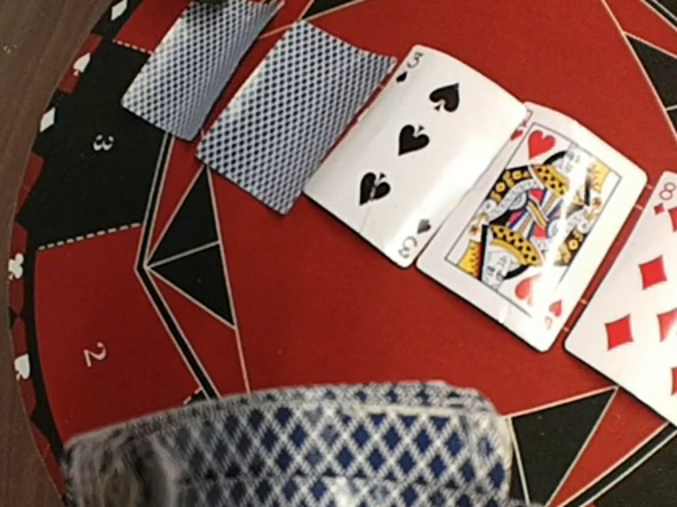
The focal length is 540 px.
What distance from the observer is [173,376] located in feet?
0.749

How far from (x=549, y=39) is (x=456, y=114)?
0.201ft

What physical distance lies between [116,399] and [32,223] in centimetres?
12.2

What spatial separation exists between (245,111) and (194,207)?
51 millimetres

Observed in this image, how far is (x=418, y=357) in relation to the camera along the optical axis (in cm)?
20.1

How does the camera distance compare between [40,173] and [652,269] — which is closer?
[652,269]

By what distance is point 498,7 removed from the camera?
0.228 metres

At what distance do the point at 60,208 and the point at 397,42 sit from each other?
0.655 feet

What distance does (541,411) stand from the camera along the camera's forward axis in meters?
0.183

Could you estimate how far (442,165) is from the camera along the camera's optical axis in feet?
0.690

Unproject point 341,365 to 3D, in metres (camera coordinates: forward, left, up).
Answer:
(0.208, -0.001, -0.044)

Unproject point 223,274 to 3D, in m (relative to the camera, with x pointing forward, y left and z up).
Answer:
(0.233, 0.051, -0.009)

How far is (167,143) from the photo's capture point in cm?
26.0

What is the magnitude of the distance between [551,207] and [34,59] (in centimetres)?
34.1

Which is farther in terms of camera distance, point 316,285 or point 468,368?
point 316,285

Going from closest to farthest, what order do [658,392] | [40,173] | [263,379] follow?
[658,392]
[263,379]
[40,173]

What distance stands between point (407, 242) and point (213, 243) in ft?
0.288

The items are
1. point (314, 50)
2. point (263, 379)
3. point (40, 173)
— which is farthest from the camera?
point (40, 173)

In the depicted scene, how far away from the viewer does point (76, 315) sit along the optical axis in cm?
25.3

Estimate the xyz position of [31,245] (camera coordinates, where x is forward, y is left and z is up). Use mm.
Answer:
(275, 176, 8)

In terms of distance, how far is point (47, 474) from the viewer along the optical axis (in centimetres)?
23.9

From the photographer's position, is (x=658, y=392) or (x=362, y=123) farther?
(x=362, y=123)

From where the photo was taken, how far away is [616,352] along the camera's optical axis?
176 millimetres
